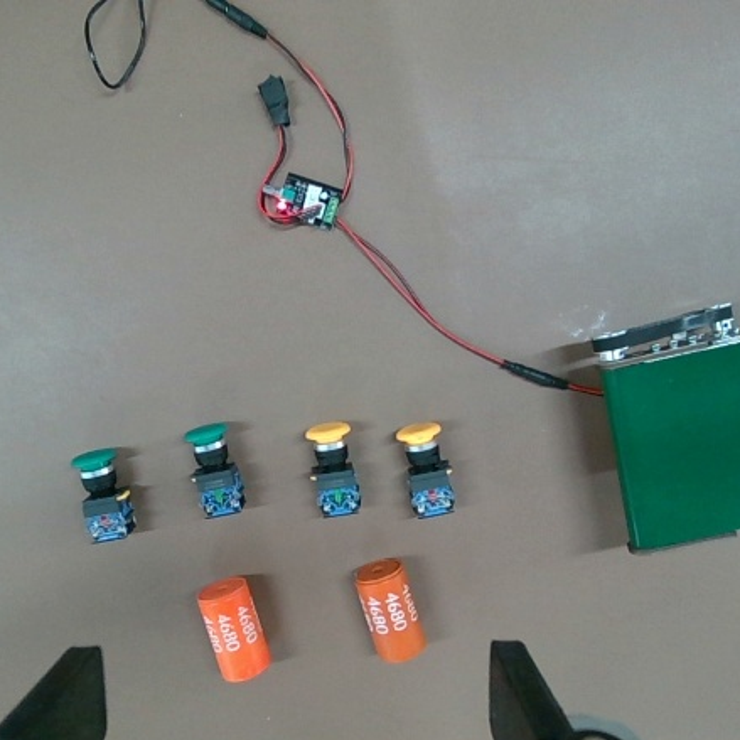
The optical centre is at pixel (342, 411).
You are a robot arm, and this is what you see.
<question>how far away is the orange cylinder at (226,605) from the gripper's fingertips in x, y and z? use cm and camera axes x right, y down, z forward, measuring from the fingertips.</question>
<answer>(-9.0, 10.6, 40.2)</answer>
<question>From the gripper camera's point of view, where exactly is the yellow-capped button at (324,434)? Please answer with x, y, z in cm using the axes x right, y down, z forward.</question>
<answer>(-1.5, 1.9, 55.4)</answer>
